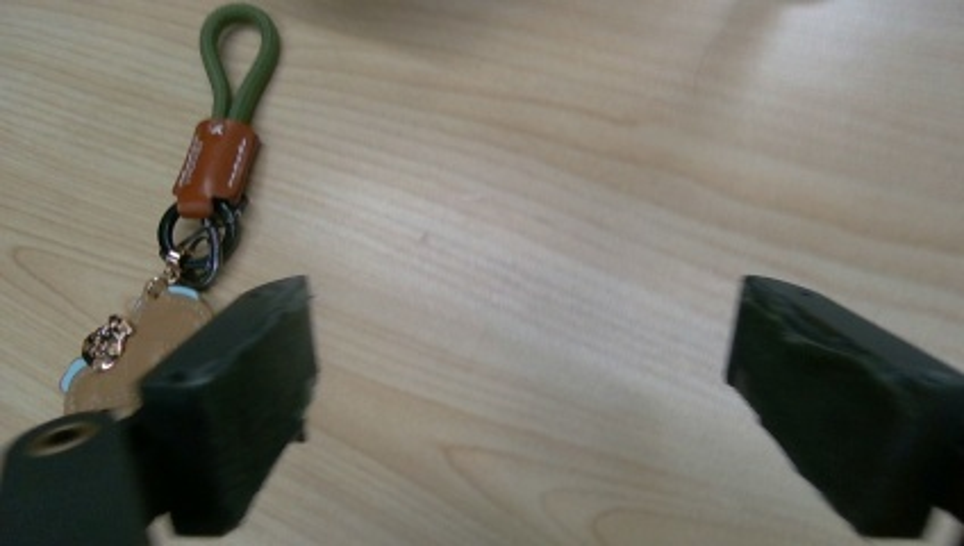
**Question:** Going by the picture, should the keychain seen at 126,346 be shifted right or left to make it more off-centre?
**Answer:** left

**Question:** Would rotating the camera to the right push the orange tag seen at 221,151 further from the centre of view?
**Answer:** yes

